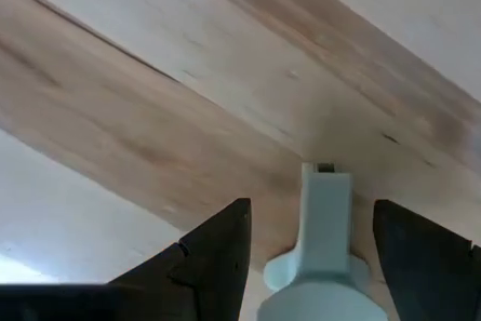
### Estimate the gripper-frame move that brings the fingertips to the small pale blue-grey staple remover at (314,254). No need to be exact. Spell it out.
left: zero centimetres, down: zero centimetres and back: one centimetre

